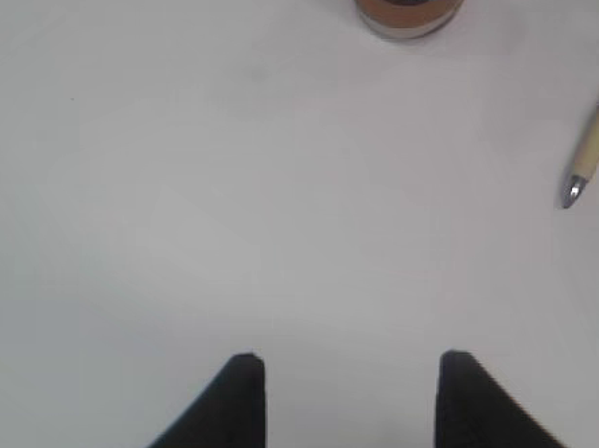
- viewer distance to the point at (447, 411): 10.5cm
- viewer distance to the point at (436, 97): 33.3cm
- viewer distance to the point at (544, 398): 31.1cm
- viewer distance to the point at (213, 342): 31.3cm
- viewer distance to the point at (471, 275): 31.9cm
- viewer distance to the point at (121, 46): 33.5cm
